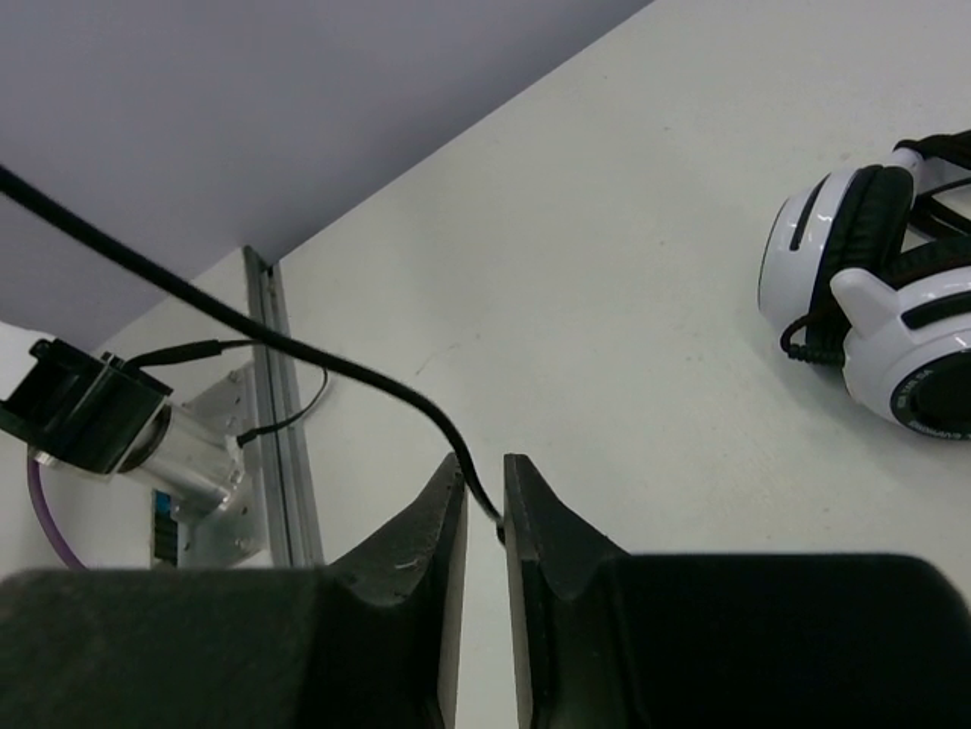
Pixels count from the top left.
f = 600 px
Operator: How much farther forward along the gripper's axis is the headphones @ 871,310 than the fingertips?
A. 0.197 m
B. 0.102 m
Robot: B
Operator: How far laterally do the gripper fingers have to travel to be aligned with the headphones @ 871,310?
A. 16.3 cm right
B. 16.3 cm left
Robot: A
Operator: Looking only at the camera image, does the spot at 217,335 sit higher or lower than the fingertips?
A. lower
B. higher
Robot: B
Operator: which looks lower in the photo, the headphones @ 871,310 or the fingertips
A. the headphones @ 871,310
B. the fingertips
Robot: B
